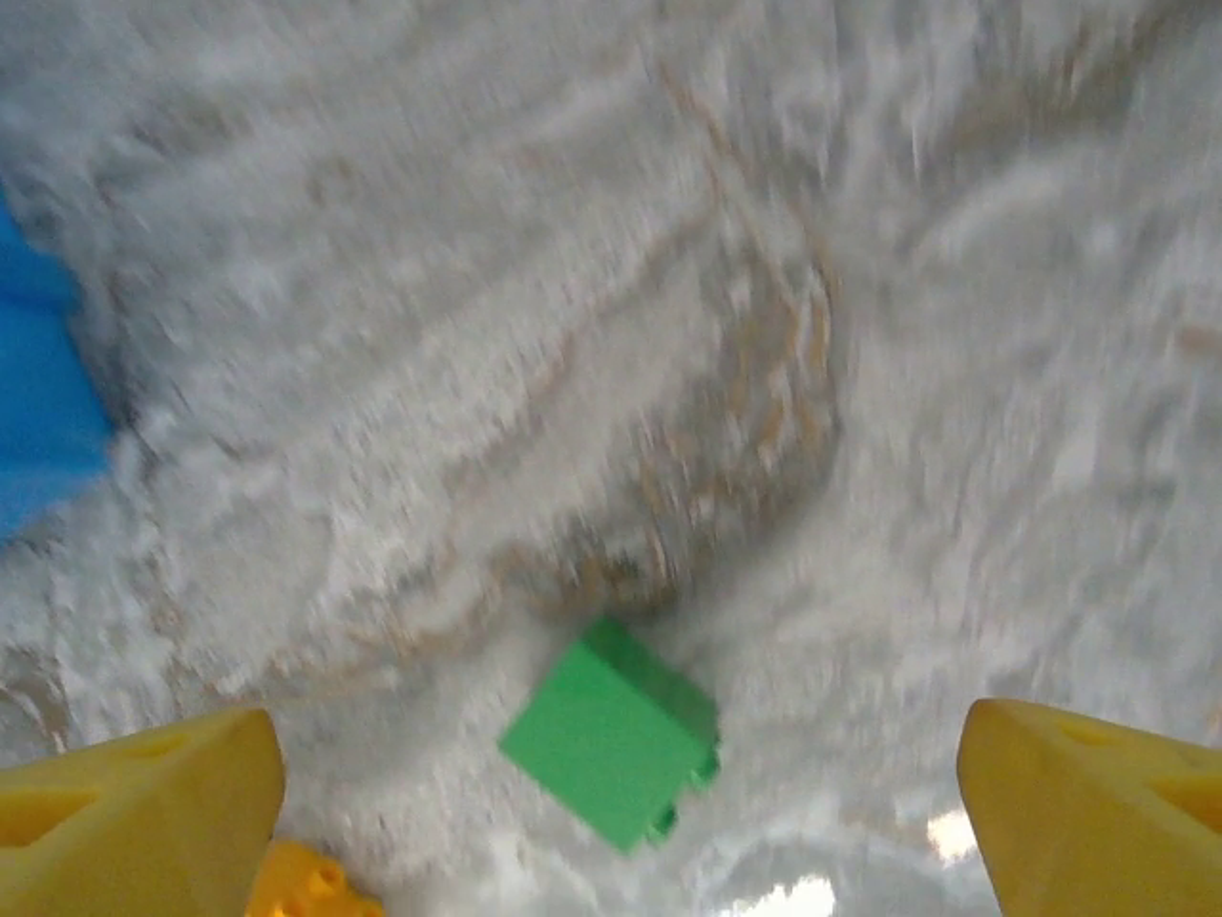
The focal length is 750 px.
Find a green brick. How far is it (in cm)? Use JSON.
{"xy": [611, 728], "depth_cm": 16.4}
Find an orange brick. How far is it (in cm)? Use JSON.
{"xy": [306, 883], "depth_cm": 19.5}
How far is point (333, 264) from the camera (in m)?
0.211
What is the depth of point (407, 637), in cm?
20.5
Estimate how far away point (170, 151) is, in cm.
22.0
